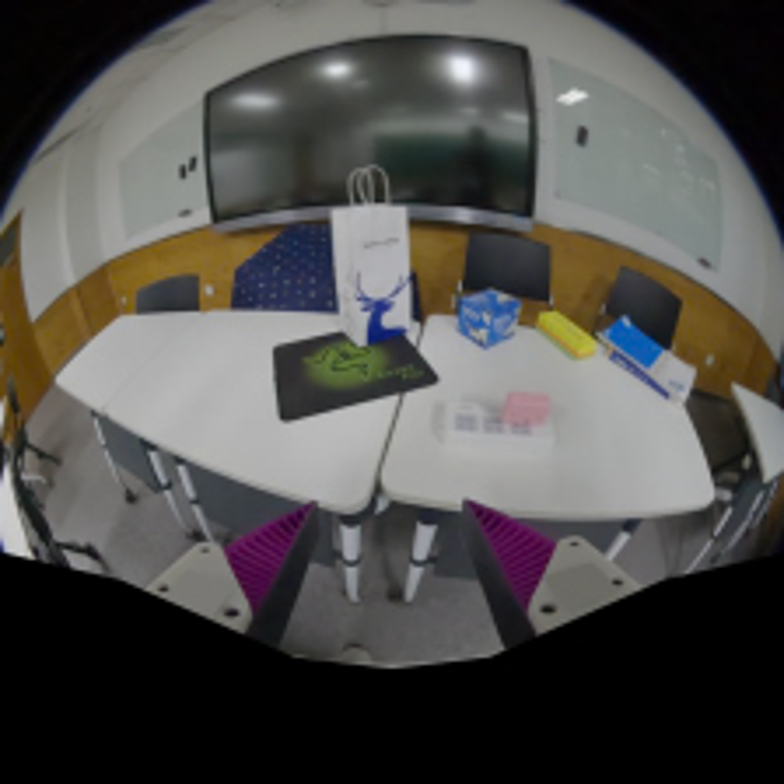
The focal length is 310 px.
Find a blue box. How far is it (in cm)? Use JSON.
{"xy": [642, 348], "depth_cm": 62.3}
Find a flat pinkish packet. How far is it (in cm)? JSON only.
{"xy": [530, 407], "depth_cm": 40.6}
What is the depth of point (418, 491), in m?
0.394
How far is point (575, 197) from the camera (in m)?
1.144
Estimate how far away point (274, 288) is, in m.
1.132
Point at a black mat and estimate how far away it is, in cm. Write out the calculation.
Position in the image: (355, 369)
Endpoints: (279, 384), (419, 350)
Span in pixels = √((419 - 279)² + (384 - 350)²) = 144 px
Real span ≈ 29.1 cm
Distance = focal length · real span / span in pixels = 310 · 29.1 / 144 = 62.6 cm
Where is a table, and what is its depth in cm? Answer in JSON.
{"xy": [194, 379], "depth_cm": 58.3}
